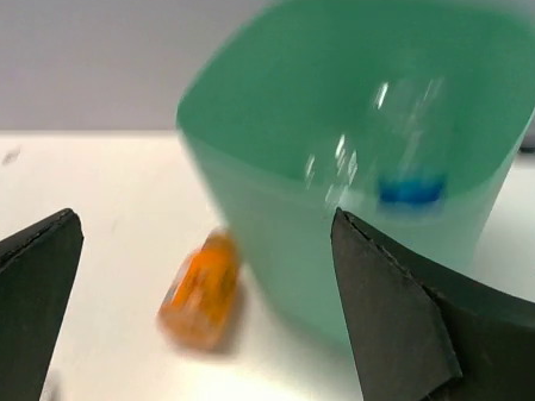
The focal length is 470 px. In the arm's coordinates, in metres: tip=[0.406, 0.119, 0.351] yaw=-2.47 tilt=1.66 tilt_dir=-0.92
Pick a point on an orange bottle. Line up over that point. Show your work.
Orange bottle: pixel (197, 306)
Going straight down, the gripper lands: below the picture
Offset right in the picture ≈ -0.084 m
Offset up in the picture ≈ 0.116 m
Picture right, in the arm's axes = (cos(yaw), sin(yaw)) = (cos(-2.47), sin(-2.47)) = (-0.783, -0.622)
Picture up, in the arm's axes = (-sin(yaw), cos(yaw)) = (0.622, -0.783)
Move = offset right * picture right + offset up * picture up = -0.084 * (-0.783, -0.622) + 0.116 * (0.622, -0.783) = (0.138, -0.039) m
Goal = tip + move = (0.406, 0.119) + (0.138, -0.039) = (0.544, 0.080) m
Distance to move = sqrt(0.138^2 + (-0.039)^2) = 0.143 m
Lined up already (within 0.02 m)? 0.143 >= 0.02, so no
